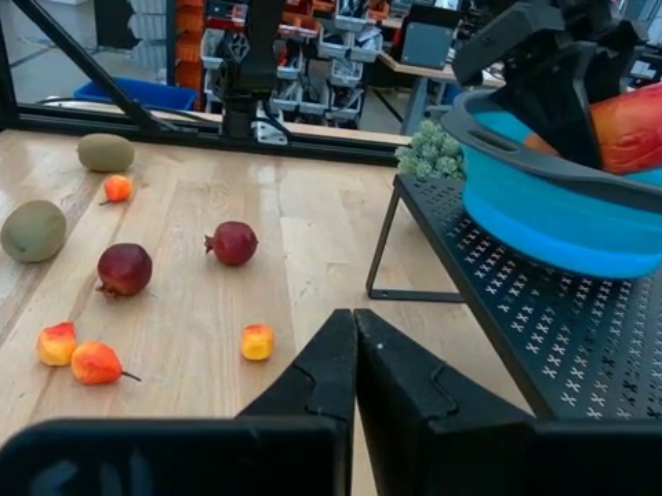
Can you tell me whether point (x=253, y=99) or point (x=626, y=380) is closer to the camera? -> Point (x=626, y=380).
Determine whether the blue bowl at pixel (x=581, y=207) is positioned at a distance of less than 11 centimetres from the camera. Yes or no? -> No.
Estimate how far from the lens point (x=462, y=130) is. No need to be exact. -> Approx. 27 centimetres.
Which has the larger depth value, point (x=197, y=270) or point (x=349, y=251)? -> Point (x=349, y=251).
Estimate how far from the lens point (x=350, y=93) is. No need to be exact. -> Approx. 238 centimetres.
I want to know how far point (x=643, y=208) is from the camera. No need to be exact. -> Approx. 25 centimetres.
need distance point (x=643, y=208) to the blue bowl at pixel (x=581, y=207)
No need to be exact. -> Approx. 3 centimetres.
